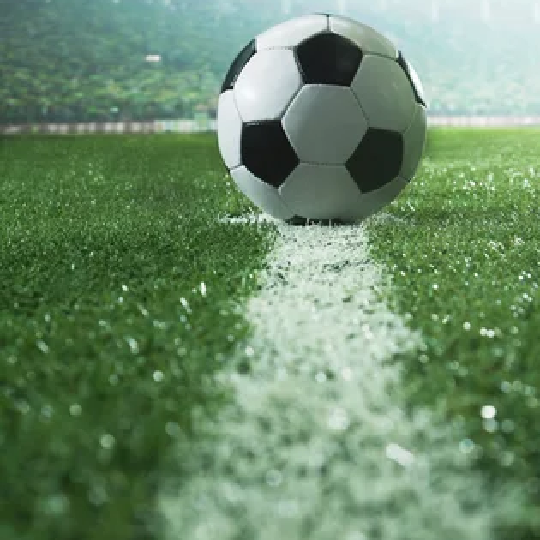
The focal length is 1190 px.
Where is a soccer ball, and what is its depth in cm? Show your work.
Pixel: (321, 120)
Opposite edges: (220, 95), (422, 148)
Apparent span = √((422 − 220)² + (148 − 95)²) = 209 px
Real span ≈ 22.0 cm
Depth = focal length × real span ÷ apparent span = 1190 × 22.0 ÷ 209 = 125.3 cm
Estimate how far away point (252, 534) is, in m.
0.69
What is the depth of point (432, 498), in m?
0.71
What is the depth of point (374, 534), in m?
0.69
